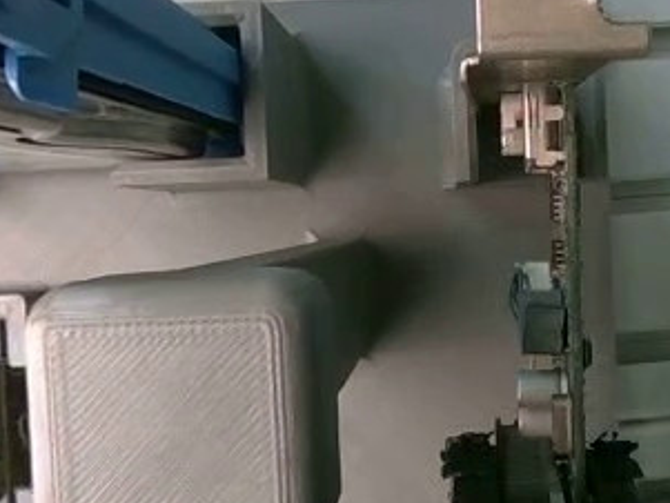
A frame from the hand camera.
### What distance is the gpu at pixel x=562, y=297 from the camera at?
14.9 cm

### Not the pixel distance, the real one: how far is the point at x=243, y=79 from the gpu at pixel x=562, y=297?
8.3 cm

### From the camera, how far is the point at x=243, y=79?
18.8 cm

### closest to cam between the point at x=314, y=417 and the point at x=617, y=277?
the point at x=314, y=417

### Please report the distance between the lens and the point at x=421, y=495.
22.7 cm

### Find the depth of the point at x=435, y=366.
22.5 cm

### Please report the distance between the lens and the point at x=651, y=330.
22.2 cm

